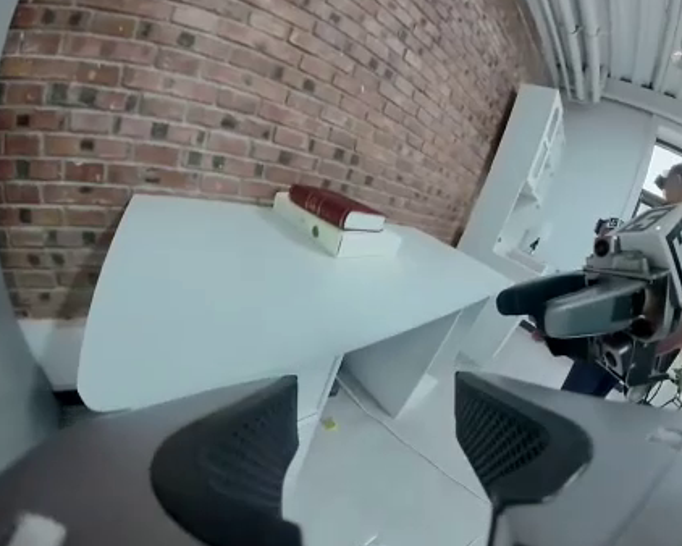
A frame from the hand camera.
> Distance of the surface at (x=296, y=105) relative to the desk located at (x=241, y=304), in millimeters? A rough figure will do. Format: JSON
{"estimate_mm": 641}
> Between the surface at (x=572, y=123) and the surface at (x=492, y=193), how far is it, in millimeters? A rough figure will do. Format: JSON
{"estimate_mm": 1850}
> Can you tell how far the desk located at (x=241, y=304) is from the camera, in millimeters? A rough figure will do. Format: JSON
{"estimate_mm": 316}
